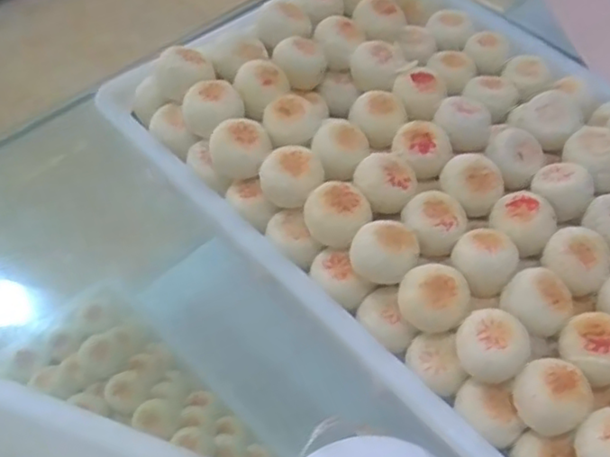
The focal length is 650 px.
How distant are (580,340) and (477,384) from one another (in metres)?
0.07

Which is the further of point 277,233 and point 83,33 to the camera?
point 83,33

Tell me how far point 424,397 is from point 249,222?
188 mm

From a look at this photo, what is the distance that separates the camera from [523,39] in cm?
70.2

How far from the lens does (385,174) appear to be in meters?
0.48

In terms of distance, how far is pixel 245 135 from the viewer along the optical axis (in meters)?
0.50

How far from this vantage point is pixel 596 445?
0.36 meters

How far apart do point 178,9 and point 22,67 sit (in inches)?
22.15

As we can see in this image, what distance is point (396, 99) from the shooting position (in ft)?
1.79

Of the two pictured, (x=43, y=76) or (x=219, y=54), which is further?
(x=43, y=76)

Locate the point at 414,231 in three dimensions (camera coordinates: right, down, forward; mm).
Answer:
(79, 3, 462)

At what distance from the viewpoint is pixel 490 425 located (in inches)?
15.79

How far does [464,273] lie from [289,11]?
11.82 inches

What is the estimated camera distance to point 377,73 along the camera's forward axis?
0.58 metres

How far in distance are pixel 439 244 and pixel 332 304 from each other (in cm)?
8.8

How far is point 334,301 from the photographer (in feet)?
1.49

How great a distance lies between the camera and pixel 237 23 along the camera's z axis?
592mm

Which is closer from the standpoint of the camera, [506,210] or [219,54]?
[506,210]

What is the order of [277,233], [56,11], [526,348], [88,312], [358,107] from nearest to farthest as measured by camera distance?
1. [526,348]
2. [277,233]
3. [358,107]
4. [88,312]
5. [56,11]

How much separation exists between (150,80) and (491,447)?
40.8cm

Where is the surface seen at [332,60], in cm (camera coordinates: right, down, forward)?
(2.6, -15.1, 59.7)

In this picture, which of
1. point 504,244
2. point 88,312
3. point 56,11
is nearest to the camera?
point 504,244

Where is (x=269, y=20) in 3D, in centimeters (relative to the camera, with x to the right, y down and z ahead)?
(-2.9, -18.4, 59.3)
